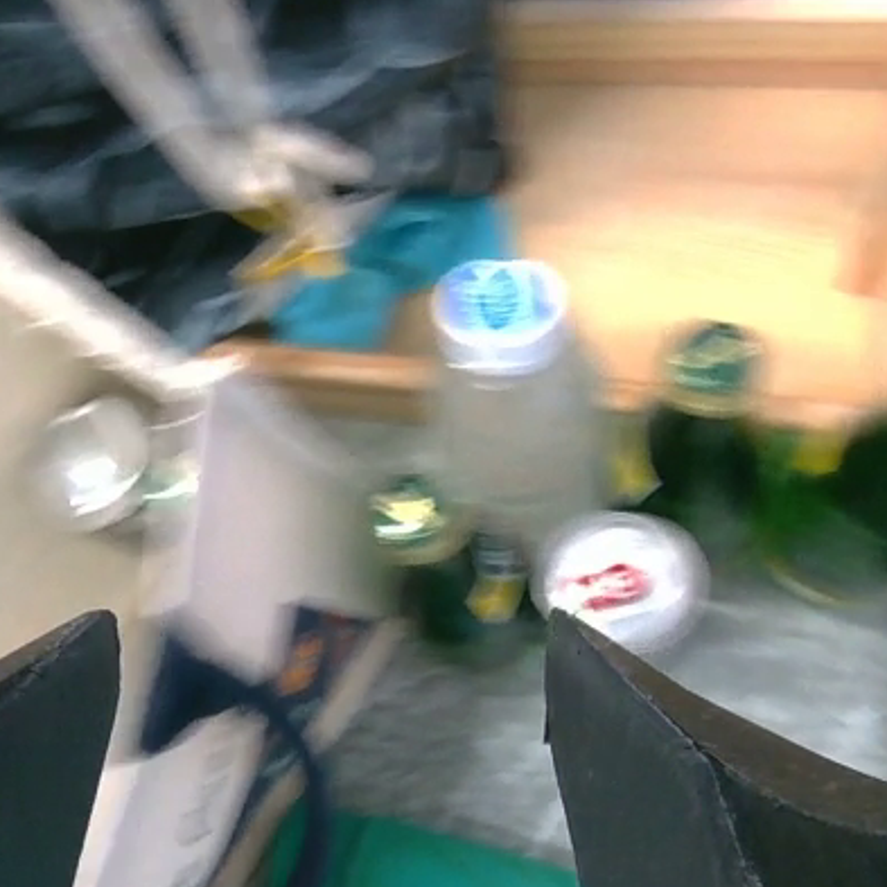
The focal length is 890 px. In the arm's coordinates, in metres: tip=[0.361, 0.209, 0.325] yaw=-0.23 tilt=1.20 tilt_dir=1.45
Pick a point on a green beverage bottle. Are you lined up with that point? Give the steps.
Green beverage bottle: at (861, 517)
Where the gripper would land if lowered straight down: (520, 747)
Offset right in the picture ≈ 0.138 m
Offset up in the picture ≈ 0.072 m
Picture right, in the arm's axes = (cos(yaw), sin(yaw)) = (cos(-0.23), sin(-0.23)) = (0.974, -0.228)
Picture up, in the arm's axes = (-sin(yaw), cos(yaw)) = (0.228, 0.974)
Move = offset right × picture right + offset up × picture up = 0.138 × (0.974, -0.228) + 0.072 × (0.228, 0.974) = (0.151, 0.039) m
Target = tip + move = (0.361, 0.209) + (0.151, 0.039) = (0.512, 0.248) m
Length of the move = √(0.151² + 0.039²) = 0.156 m
Lined up (within 0.02 m)? 0.156 ≥ 0.02, so no
